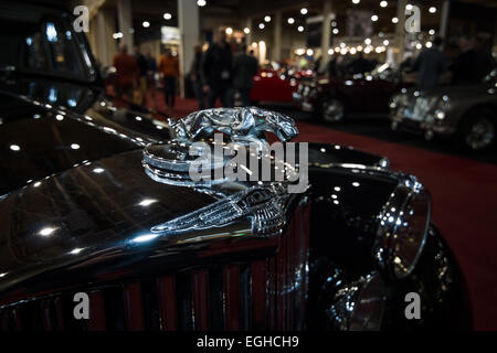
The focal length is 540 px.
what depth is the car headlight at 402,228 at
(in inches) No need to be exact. About 49 in.
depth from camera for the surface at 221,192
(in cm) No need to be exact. About 109 cm.
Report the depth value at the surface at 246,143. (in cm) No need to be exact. About 112 cm.
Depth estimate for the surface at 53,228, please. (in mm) About 1029 mm.
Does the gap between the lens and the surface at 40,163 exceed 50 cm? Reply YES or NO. YES.
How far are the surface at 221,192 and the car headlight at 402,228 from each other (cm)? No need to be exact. About 44 cm.
